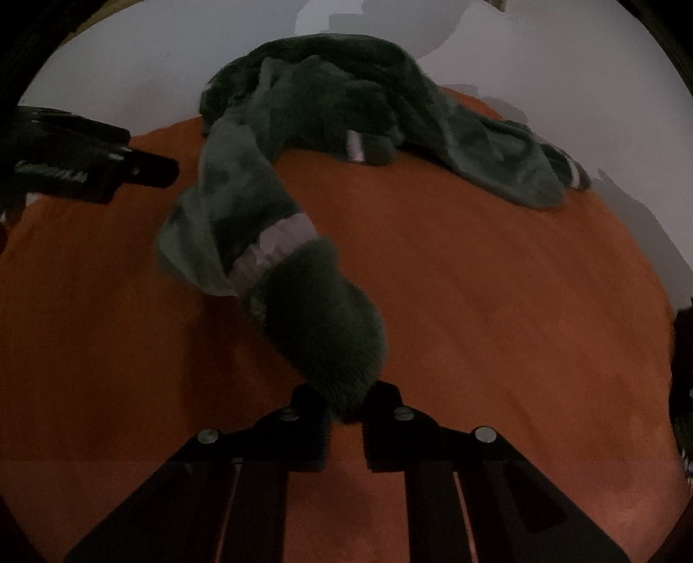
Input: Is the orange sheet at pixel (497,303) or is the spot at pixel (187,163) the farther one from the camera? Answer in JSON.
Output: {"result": "spot at pixel (187,163)"}
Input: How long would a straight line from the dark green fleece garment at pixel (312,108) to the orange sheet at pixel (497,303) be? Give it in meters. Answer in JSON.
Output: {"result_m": 0.302}
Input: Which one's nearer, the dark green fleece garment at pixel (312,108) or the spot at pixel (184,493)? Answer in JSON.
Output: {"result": "spot at pixel (184,493)"}
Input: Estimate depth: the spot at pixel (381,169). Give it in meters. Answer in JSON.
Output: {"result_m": 0.304}
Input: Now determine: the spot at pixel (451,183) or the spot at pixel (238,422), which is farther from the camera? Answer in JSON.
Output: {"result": "spot at pixel (451,183)"}
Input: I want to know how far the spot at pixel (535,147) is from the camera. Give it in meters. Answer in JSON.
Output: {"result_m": 0.313}
